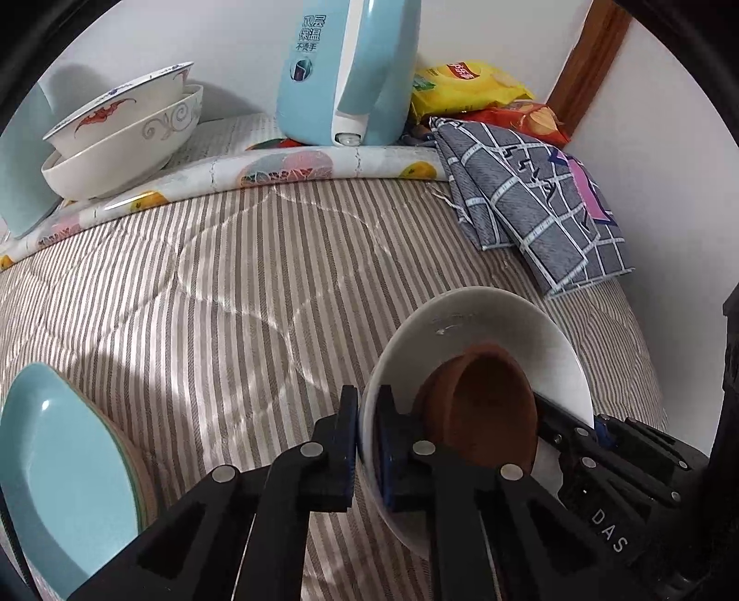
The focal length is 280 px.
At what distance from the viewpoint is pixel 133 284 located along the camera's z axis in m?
0.152

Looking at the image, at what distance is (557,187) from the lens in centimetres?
23.7

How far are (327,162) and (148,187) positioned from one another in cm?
15.8

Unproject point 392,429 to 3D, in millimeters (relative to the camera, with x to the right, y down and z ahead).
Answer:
(9, 35, 87)

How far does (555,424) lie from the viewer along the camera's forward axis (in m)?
0.110

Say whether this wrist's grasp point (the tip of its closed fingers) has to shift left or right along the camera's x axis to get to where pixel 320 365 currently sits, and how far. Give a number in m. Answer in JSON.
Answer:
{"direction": "left", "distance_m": 0.024}

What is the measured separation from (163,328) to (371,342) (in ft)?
0.431

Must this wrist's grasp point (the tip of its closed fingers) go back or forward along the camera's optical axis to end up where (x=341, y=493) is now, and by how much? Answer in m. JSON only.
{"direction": "back", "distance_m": 0.065}

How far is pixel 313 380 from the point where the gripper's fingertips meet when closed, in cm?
3.5

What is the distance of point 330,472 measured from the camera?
7.2cm

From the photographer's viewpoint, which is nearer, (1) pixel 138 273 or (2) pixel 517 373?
(2) pixel 517 373

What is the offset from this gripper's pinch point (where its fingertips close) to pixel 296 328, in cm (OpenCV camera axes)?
(-4.0, -3.1, 3.3)

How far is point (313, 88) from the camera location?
0.608 feet

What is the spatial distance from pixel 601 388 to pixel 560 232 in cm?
14.7

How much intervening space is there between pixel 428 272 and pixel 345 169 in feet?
0.371

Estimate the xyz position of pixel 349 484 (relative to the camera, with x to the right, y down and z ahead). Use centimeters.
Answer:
(-0.4, 4.4, 6.9)

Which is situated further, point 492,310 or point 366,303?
point 366,303

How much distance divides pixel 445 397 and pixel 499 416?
0.048 metres

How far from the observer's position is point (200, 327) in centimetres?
15.0

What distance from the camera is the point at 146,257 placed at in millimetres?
163

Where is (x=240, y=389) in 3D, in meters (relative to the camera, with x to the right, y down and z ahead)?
(-0.067, 0.036, 0.140)

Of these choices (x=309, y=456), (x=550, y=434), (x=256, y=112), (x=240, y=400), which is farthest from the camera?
(x=256, y=112)

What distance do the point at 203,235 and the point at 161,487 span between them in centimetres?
17.2

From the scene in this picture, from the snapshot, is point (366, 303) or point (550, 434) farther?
point (366, 303)

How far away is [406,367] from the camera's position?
0.419ft

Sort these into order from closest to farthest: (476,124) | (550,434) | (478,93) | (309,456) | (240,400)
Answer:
(309,456), (550,434), (240,400), (476,124), (478,93)

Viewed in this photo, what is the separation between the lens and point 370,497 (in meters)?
0.127
